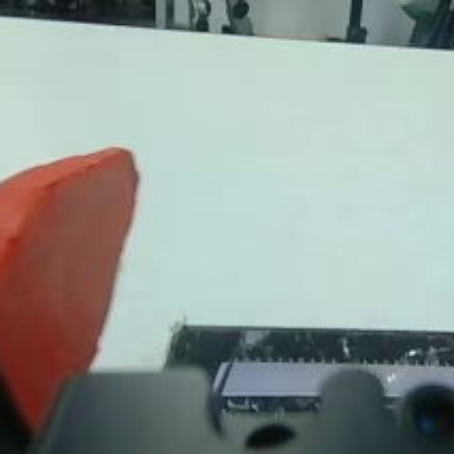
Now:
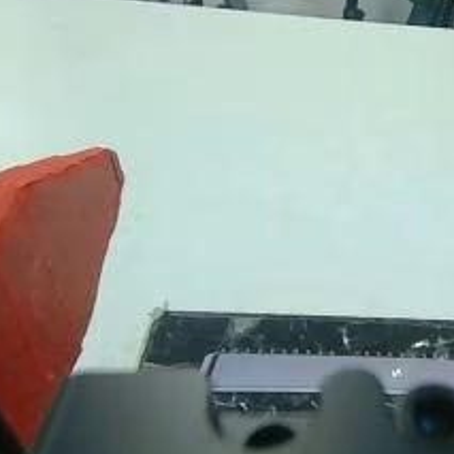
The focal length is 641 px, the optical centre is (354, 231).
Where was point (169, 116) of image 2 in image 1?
[179, 140]
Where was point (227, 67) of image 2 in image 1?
[233, 92]
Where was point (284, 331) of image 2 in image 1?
[290, 342]
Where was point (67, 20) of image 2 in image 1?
[80, 48]
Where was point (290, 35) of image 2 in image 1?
[294, 59]
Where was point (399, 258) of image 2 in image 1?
[398, 274]
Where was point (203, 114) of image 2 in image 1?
[212, 138]
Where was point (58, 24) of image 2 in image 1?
[72, 52]
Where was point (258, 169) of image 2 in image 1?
[265, 191]
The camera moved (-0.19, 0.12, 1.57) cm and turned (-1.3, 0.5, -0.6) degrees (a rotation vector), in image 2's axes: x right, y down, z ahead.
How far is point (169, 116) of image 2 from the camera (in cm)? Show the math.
Match in image 1: (179, 140)
Lens distortion: small
Corrected for the turn = (179, 140) rotated by (1.3, -0.5, 0.6) degrees = (173, 123)
Parallax in y = 123 − 116 = 7 px, too small to triangulate
Estimated depth ≈ 34.2 cm
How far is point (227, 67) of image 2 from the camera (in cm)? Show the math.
Match in image 1: (233, 92)
Lens distortion: small
Corrected for the turn = (233, 92) rotated by (1.3, -0.5, 0.6) degrees = (228, 75)
Parallax in y = 75 − 67 = 8 px, too small to triangulate
Estimated depth ≈ 42.8 cm
